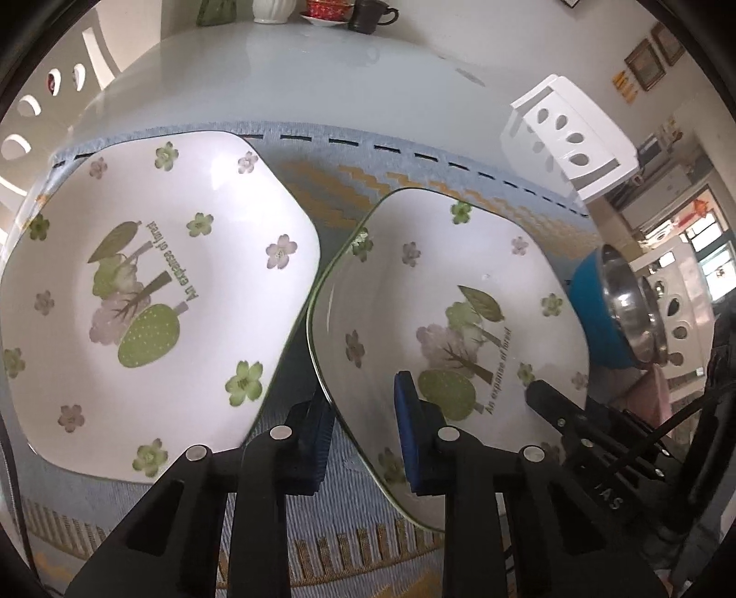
Need depth of the surface at (x=552, y=219) from the camera.
Options: 28.4 cm | 100.4 cm | 53.4 cm
28.4 cm
Need depth of the surface at (x=492, y=422) from the camera.
Options: 1.9 cm | 14.5 cm | 7.4 cm | 3.8 cm
14.5 cm
Need depth of the blue woven mat at (x=349, y=183) from the camera.
Options: 30.7 cm | 49.9 cm | 81.2 cm | 18.9 cm
18.9 cm
Need depth of the surface at (x=526, y=153) from the camera.
Options: 20.1 cm | 35.0 cm
35.0 cm
Need depth of the surface at (x=434, y=77) from the camera.
Options: 17.6 cm | 37.2 cm | 78.6 cm
37.2 cm
Need depth of the surface at (x=527, y=253) from the camera.
Options: 33.3 cm | 18.0 cm | 61.7 cm
18.0 cm
Which has the larger distance to the camera, the surface at (x=162, y=170) or the surface at (x=426, y=152)?
Options: the surface at (x=162, y=170) | the surface at (x=426, y=152)
the surface at (x=426, y=152)
